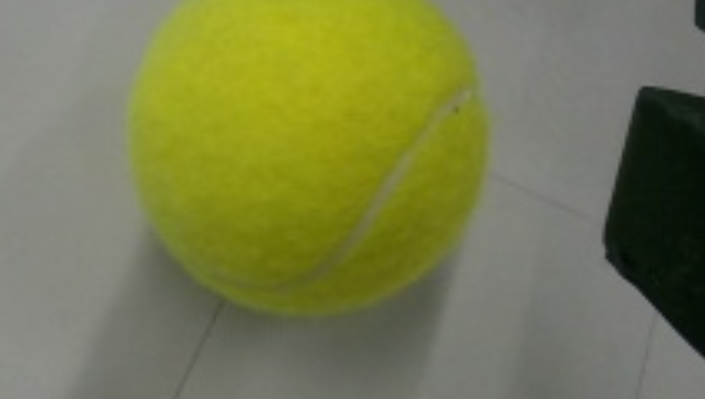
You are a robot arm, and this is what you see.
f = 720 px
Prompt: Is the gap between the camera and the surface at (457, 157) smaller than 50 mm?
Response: No.

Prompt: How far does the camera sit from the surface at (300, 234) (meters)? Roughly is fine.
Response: 0.11

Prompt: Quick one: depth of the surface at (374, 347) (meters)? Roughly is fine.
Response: 0.16

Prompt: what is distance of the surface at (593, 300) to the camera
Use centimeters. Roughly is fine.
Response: 18

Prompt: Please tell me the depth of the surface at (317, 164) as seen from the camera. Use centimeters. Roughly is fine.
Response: 11

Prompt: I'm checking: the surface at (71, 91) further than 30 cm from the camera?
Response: No.

